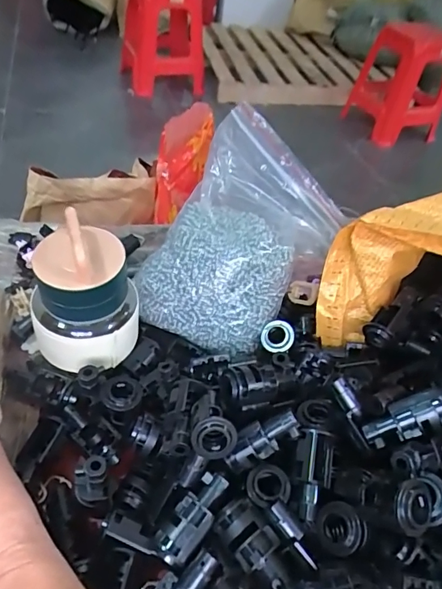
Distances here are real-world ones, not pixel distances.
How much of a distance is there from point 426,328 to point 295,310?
0.128 metres

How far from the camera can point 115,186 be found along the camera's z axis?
0.646m

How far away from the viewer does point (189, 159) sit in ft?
2.442

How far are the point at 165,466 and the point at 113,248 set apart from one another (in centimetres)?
15.2

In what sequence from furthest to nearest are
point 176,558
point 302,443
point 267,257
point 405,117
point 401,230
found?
point 405,117
point 267,257
point 401,230
point 302,443
point 176,558

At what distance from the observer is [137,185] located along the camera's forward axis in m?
0.679

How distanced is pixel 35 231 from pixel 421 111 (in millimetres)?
2297

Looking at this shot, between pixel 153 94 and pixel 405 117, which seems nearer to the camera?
pixel 405 117

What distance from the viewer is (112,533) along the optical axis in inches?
10.59

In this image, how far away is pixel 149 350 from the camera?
1.190ft

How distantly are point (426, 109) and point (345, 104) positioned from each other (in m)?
0.394

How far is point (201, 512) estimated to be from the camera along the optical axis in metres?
0.257

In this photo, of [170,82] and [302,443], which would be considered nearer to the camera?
[302,443]

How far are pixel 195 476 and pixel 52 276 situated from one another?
154mm

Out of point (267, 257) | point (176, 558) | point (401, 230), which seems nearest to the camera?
point (176, 558)

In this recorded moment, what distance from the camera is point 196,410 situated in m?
0.296

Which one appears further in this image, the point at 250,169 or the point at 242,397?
the point at 250,169

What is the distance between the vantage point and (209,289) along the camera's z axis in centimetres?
35.3

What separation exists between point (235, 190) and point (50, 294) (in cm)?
18.9

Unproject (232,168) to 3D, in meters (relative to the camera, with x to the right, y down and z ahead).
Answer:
(0.011, -0.116, 0.413)

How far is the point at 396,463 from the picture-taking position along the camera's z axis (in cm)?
24.9

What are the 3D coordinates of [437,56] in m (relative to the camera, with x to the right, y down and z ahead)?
(0.853, -0.936, 1.776)

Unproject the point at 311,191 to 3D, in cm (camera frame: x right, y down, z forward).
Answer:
(7.8, -8.9, 38.7)
